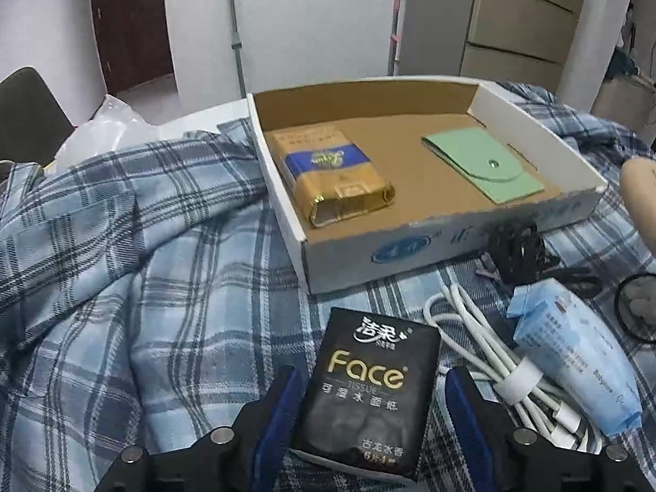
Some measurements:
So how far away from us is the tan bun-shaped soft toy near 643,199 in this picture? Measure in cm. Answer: 11.2 cm.
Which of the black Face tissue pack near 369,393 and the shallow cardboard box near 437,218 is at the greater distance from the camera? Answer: The shallow cardboard box.
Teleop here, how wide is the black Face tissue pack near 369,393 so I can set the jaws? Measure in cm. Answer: 4.6 cm.
